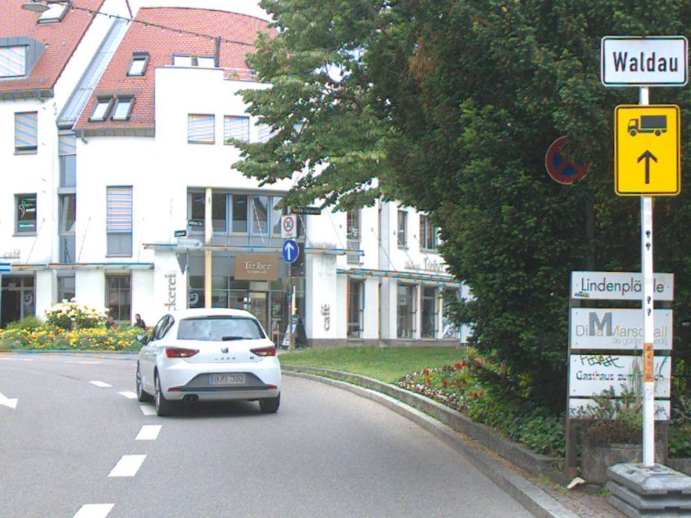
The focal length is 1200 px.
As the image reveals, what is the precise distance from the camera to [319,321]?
4994 cm

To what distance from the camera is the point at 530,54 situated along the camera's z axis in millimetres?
9267

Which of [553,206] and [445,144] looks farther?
[445,144]

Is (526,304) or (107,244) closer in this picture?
(526,304)

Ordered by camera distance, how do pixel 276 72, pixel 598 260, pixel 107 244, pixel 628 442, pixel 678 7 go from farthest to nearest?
1. pixel 107 244
2. pixel 276 72
3. pixel 598 260
4. pixel 678 7
5. pixel 628 442

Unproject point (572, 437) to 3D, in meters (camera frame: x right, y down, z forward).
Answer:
(1.82, 1.36, 9.61)

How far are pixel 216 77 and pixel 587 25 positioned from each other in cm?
4000

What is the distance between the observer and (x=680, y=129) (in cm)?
837

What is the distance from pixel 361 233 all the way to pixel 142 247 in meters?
10.0

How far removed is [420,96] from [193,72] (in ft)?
121

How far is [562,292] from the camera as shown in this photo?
10.9 meters

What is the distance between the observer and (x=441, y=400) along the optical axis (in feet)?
51.1

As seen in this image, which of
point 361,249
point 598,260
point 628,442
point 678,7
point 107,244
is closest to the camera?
point 628,442

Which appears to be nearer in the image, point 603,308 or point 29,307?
point 603,308

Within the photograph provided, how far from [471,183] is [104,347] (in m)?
28.8

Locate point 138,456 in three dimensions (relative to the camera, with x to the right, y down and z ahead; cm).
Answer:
(-215, 194, 1228)

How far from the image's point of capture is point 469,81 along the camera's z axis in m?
10.9

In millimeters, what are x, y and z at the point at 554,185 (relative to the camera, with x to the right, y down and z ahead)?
(1826, -612, 10564)

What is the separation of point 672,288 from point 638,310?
74.1 inches

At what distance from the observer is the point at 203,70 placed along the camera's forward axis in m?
48.3

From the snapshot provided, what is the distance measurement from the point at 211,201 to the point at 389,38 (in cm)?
3646

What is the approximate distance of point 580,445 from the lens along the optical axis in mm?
9261

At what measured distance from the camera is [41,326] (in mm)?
39594
